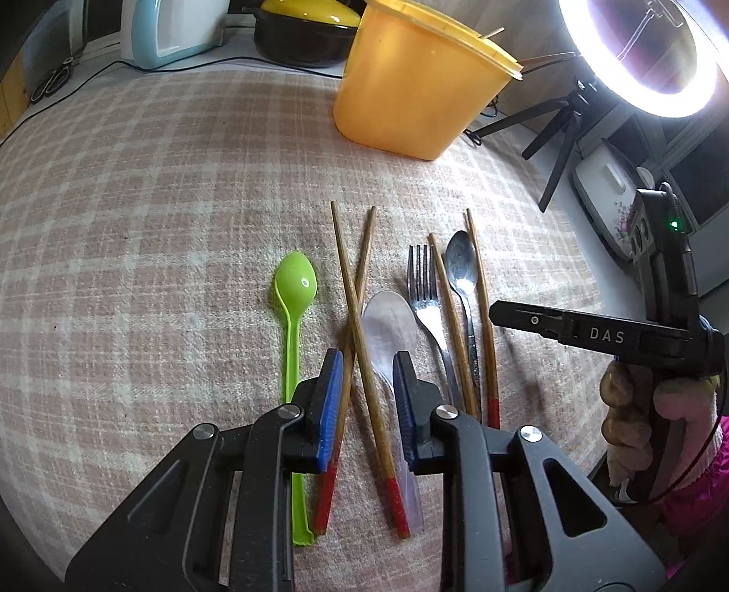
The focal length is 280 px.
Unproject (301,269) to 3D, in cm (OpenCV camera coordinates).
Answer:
(-3.8, -1.1, 16.3)

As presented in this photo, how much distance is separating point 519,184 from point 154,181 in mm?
428

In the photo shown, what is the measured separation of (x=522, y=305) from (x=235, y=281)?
0.19 m

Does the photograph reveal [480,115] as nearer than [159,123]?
No

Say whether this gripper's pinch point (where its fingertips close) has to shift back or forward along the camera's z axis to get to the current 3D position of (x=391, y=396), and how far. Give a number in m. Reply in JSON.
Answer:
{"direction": "forward", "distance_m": 0.028}

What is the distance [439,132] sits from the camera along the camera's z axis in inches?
9.03

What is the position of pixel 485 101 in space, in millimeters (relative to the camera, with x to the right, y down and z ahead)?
(107, -166, 194)

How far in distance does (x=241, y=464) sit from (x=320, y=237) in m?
0.15

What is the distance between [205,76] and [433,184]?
29.5 centimetres

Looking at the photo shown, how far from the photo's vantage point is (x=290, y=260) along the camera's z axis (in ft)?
0.54

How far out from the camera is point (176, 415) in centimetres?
11.0

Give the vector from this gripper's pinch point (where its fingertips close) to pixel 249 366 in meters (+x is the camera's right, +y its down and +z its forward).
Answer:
(-0.062, 0.007, 0.006)

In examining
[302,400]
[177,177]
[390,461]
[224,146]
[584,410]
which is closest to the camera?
[302,400]

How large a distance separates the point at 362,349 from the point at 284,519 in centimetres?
11.6

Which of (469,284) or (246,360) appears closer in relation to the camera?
(246,360)

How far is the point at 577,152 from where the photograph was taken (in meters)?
0.76

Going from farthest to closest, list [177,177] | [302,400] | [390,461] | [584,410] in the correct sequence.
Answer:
1. [584,410]
2. [177,177]
3. [390,461]
4. [302,400]

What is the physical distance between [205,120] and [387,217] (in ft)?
0.63

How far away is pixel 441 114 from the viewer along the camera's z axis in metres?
0.21

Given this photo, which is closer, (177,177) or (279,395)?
(279,395)

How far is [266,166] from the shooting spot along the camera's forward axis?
0.632 feet

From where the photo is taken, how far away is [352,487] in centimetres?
12.8

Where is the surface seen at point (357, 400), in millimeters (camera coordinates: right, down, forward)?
(-4, 64, 150)

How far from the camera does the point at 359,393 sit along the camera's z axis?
153mm

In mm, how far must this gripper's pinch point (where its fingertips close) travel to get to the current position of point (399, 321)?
57

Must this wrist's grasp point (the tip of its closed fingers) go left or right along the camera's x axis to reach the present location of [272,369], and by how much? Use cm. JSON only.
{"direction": "left", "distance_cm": 5.0}

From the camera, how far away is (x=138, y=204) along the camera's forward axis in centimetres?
14.2
